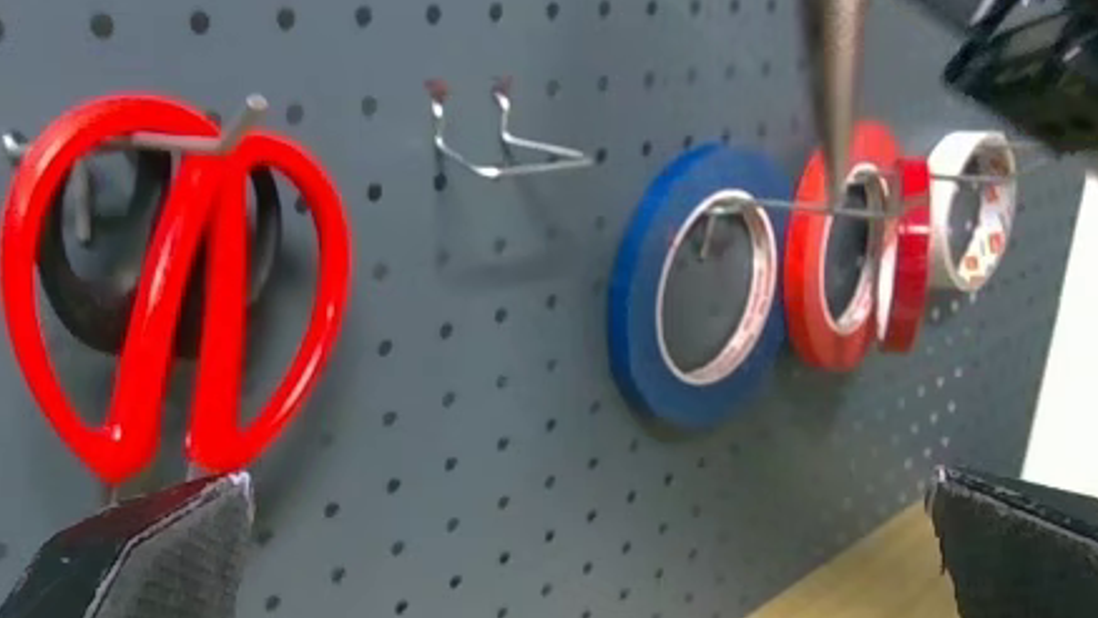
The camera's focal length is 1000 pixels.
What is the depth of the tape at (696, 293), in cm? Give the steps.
Real size ≈ 11.4 cm
Edges: (689, 428), (704, 147)
Size in the image = √((704 − 689)² + (428 − 147)²) = 281 px
Depth = focal length × real size / size in the image = 1000 × 11.4 / 281 = 40.6 cm
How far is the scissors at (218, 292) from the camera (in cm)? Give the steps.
Real size ≈ 8.1 cm
Edges: (1, 292), (345, 292)
Size in the image = 345 − 1 = 344 px
Depth = focal length × real size / size in the image = 1000 × 8.1 / 344 = 23.5 cm
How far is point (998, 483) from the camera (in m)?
0.095
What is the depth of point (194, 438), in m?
0.233
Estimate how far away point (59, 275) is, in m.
0.213
